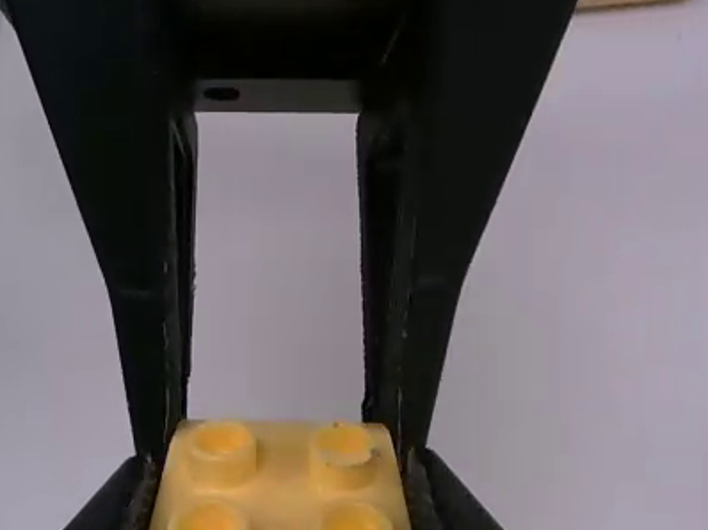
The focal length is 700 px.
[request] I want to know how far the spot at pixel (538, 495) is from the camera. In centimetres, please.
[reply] 27.5 cm, roughly.
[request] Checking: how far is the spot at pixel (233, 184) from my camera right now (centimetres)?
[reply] Maybe 38.0 cm.
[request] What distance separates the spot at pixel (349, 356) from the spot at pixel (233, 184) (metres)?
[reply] That's roughly 0.126 m.
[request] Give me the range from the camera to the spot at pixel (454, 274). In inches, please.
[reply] Its depth is about 4.0 in.
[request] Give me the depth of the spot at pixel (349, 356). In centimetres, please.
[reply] About 31.3 cm.
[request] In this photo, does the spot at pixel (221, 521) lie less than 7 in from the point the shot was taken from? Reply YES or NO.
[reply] YES
